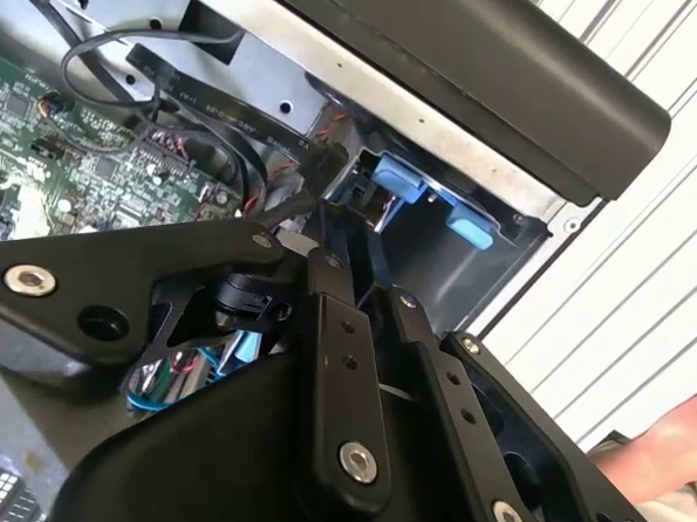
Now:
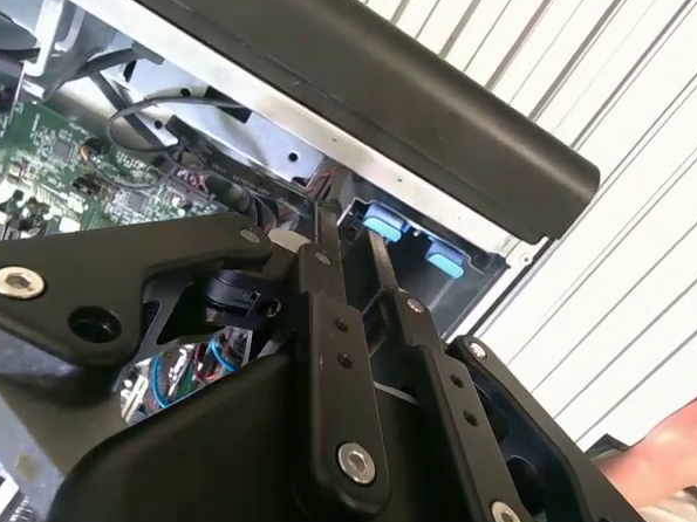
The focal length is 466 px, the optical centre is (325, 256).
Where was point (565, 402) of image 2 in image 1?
[573, 395]
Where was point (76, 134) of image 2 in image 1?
[34, 87]
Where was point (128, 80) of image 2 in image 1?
[84, 6]
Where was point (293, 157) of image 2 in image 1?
[285, 108]
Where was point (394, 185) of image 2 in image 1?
[414, 127]
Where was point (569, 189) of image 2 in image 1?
[632, 135]
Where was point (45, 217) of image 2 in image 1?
[1, 186]
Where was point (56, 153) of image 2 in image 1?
[12, 110]
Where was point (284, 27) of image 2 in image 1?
out of view
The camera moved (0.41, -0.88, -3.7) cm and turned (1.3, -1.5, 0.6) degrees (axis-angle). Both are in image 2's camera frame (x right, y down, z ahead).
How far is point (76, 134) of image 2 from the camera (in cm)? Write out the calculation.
Match in image 1: (34, 87)
Lens distortion: small
Corrected for the turn = (34, 87) rotated by (-1.3, 1.5, -0.6) degrees = (51, 104)
Shift in y = 104 - 134 = -30 px
Pixels from centre = 104 - 256 = -152 px
Depth = (focal length * move down - pixels from centre * move ahead) / shift = (466 * (-0.88) - (-152) * (-3.7)) / (-30) = (-410.08 - 562.4) / (-30) = -972.48 / (-30) = 32.4 cm
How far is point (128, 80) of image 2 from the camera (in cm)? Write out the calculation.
Match in image 1: (84, 6)
Lens distortion: small
Corrected for the turn = (84, 6) rotated by (-1.3, 1.5, -0.6) degrees = (99, 25)
Shift in y = 25 - 80 = -55 px
Pixels from centre = 25 - 256 = -231 px
Depth = (focal length * move down - pixels from centre * move ahead) / shift = (466 * (-0.88) - (-231) * (-3.7)) / (-55) = (-410.08 - 854.7) / (-55) = -1264.78 / (-55) = 23.0 cm
